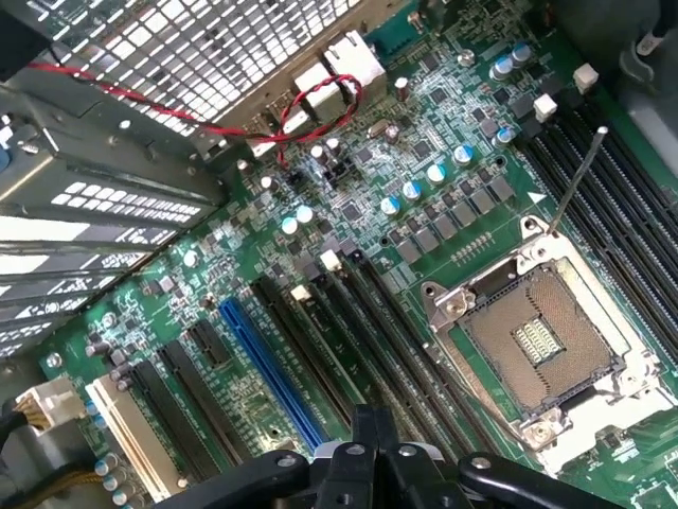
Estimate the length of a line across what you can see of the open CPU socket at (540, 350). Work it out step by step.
Actual size: about 7.8 cm
Opposite edges: (478, 396), (613, 298)
Size in the image = sqrt((613 - 478)^2 + (396 - 298)^2) = 167 px
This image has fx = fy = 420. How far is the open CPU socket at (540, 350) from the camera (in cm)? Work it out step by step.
Distance from the camera = focal length * actual size / size in the image = 420 * 7.8 / 167 = 19.6 cm
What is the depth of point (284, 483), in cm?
8.7
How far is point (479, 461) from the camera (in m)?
0.092
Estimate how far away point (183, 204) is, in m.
0.187
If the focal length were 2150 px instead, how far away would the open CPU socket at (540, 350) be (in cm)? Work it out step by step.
Distance from the camera = focal length * actual size / size in the image = 2150 * 7.8 / 167 = 100.4 cm
